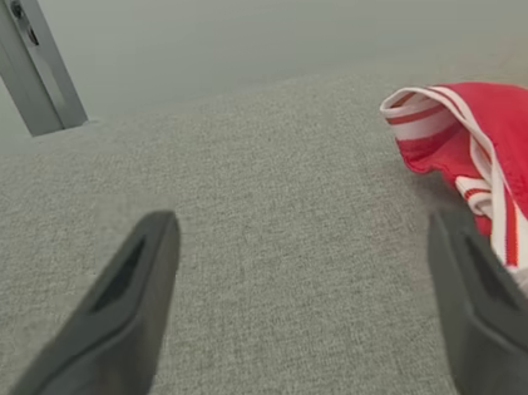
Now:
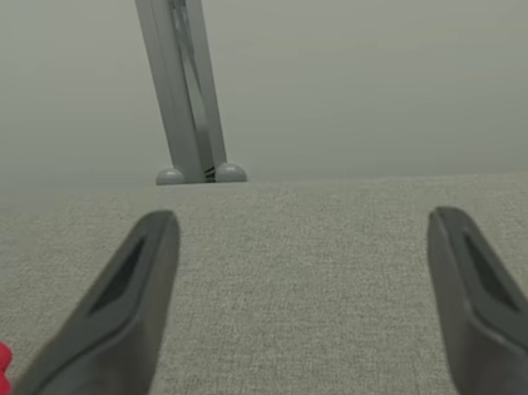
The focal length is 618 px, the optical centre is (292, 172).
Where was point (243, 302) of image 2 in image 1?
[64, 232]
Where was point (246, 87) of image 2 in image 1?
[90, 36]
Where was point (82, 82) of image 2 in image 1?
out of view
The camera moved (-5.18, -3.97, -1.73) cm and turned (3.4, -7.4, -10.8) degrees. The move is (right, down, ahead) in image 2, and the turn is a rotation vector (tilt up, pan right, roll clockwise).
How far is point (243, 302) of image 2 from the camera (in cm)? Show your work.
Same point in image 1: (64, 232)
Lens distortion: small
With the camera's turn undone = (64, 232) rotated by (-3.4, 7.4, 10.8) degrees = (139, 231)
Shift in x = 139 - 243 = -104 px
Pixels from centre = 139 - 292 = -153 px
Depth = (focal length · move right - pixels from centre · move ahead) / shift = (618 · (-5.18) - (-153) · (-1.73)) / (-104) = (-3201.24 - 264.69) / (-104) = -3465.93 / (-104) = 33.3 cm
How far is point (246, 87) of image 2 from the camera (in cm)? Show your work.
Same point in image 1: (90, 36)
Lens distortion: small
With the camera's turn undone = (90, 36) rotated by (-3.4, 7.4, 10.8) degrees = (201, 51)
Shift in x = 201 - 246 = -45 px
Pixels from centre = 201 - 292 = -91 px
Depth = (focal length · move right - pixels from centre · move ahead) / shift = (618 · (-5.18) - (-91) · (-1.73)) / (-45) = (-3201.24 - 157.43) / (-45) = -3358.67 / (-45) = 74.6 cm
